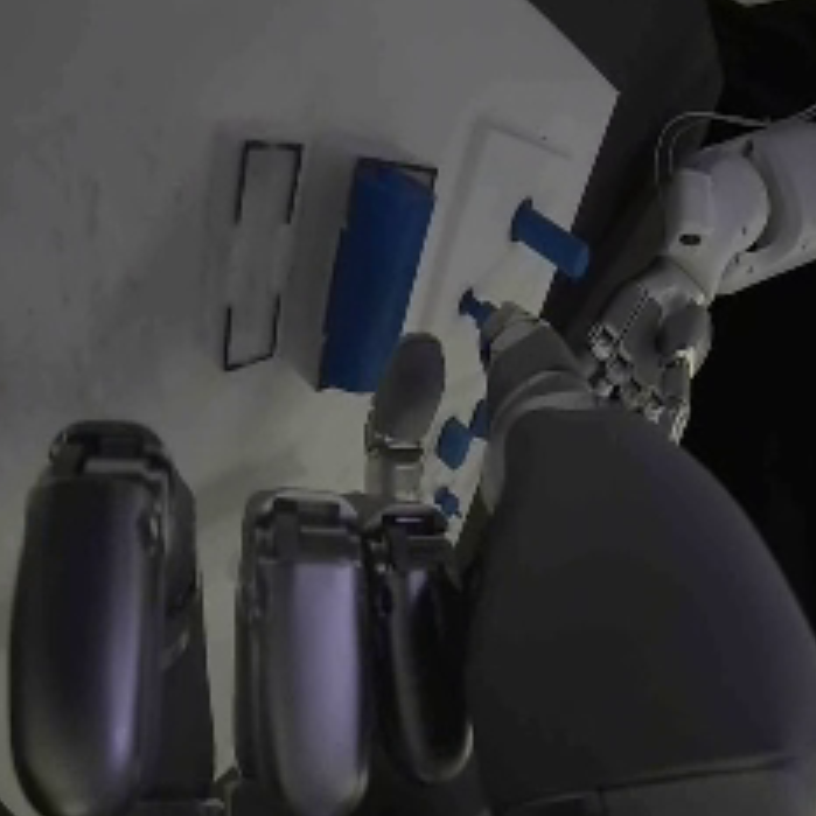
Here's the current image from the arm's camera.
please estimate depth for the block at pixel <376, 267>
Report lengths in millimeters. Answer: Looks like 141 mm.
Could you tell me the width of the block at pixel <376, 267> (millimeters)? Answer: The block at pixel <376, 267>: about 25 mm.
